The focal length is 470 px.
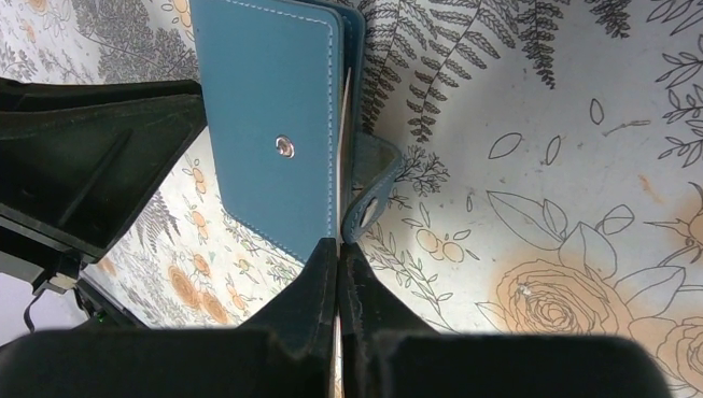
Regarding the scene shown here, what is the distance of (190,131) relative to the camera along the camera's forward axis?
20.4 cm

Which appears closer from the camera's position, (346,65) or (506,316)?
(346,65)

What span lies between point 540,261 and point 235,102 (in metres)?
0.12

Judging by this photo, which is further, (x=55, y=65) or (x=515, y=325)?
(x=55, y=65)

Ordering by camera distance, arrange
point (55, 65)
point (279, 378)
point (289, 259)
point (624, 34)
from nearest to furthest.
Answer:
point (279, 378) < point (624, 34) < point (289, 259) < point (55, 65)

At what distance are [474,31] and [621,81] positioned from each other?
0.126ft

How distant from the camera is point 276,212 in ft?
0.61

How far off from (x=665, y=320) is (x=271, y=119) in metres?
0.13

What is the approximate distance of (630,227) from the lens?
0.12m

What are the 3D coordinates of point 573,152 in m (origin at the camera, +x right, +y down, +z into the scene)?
(0.057, -0.012, 0.121)

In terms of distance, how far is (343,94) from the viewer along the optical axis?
0.457 feet

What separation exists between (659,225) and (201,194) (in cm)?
22.4

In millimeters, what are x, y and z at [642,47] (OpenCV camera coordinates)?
(64, -33, 102)

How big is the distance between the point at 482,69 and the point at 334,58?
0.04 m

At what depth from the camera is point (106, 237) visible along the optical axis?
0.665ft

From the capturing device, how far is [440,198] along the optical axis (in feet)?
0.51

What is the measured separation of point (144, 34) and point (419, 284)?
0.18 meters

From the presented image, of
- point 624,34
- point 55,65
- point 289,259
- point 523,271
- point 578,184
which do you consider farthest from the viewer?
point 55,65

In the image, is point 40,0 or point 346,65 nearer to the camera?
point 346,65

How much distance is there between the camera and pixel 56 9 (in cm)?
28.9

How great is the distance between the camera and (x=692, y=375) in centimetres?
12.7

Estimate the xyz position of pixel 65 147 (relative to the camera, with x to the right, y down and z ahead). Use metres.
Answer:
(-0.113, -0.020, 0.180)

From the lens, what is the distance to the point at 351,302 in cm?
9.1
